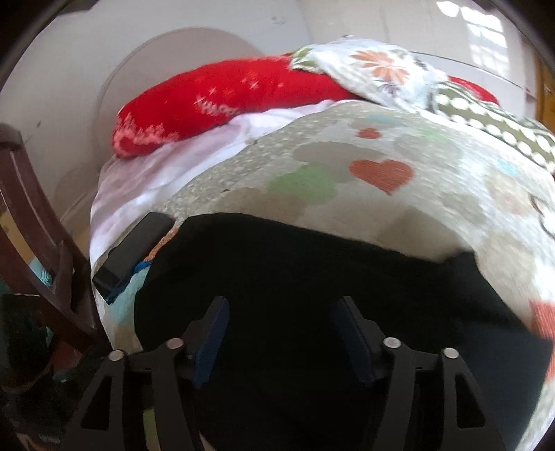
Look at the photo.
Looking at this photo, what's the depth of the surface at (125, 225)? Answer in a sentence.
The image puts the surface at (125, 225) at a depth of 324 mm.

What is the depth value of the surface at (447, 308)? Answer in a sentence.
Measured from the camera, the surface at (447, 308) is 108 mm away.

What distance is the pants at pixel (312, 277) from the camera at? Answer in a sentence.
The estimated depth of the pants at pixel (312, 277) from the camera is 149 mm.

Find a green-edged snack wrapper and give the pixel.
I can't find the green-edged snack wrapper in this picture.

